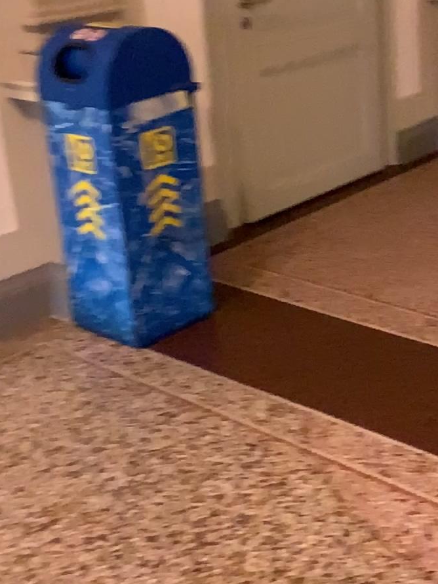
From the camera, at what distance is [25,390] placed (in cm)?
341

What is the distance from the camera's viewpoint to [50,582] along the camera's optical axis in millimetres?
2496

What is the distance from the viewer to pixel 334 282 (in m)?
3.97

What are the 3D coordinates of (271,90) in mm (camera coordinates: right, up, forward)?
(237, 919, 4727)

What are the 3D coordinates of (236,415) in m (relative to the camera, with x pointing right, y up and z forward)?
(0.05, -0.36, 3.12)

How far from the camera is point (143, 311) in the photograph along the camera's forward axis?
363 centimetres

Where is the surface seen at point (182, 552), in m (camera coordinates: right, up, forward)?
(-0.08, -0.61, 2.55)

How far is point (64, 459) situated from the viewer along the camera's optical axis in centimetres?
299

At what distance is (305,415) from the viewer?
3084mm

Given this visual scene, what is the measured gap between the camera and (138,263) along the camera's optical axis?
357 centimetres

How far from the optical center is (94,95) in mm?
3393

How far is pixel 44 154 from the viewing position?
354 cm
